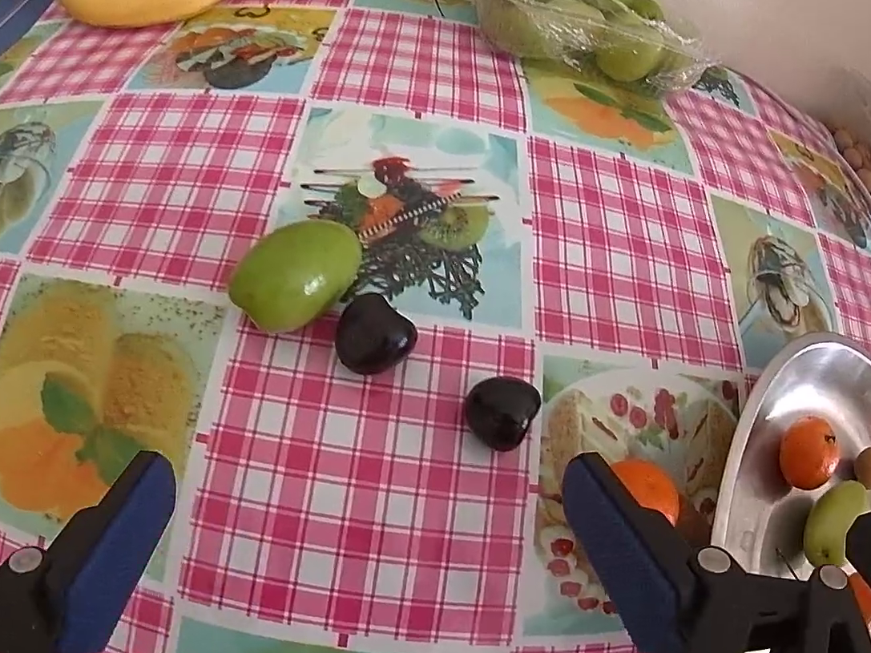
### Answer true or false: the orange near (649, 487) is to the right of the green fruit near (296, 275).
True.

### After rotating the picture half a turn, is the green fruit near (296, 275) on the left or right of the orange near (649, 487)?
Right.

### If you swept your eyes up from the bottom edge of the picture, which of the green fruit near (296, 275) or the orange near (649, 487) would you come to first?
The orange.

